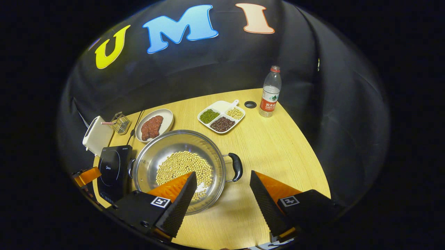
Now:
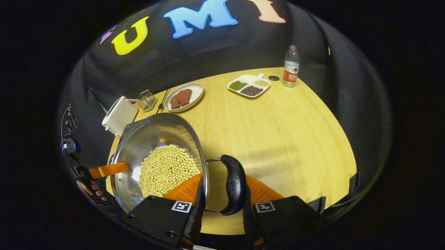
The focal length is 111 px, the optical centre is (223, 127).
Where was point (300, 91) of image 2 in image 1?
[278, 121]
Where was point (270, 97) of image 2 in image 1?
[242, 131]
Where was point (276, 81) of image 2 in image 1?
[252, 109]
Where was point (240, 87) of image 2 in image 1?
[210, 119]
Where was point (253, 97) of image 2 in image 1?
[223, 133]
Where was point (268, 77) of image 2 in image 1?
[244, 103]
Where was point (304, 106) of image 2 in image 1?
[279, 141]
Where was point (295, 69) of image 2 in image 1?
[274, 97]
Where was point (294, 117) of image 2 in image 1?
[265, 157]
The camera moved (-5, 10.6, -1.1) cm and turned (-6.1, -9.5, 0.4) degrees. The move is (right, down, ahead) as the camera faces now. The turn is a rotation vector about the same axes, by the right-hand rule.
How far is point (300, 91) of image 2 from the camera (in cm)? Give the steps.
Match in image 1: (278, 121)
Lens distortion: too large to triangulate
Depth ~ 37.1 cm
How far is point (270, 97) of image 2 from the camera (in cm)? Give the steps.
Match in image 1: (242, 131)
Lens distortion: too large to triangulate
Depth ~ 38.6 cm
